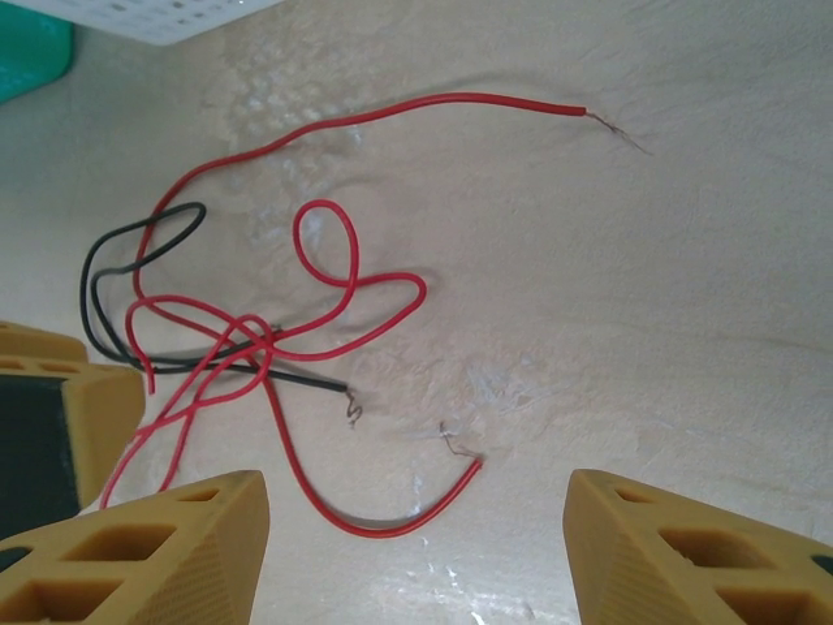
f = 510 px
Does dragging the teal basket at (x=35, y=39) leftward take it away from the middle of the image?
Yes

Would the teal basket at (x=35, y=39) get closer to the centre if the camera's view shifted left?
Yes

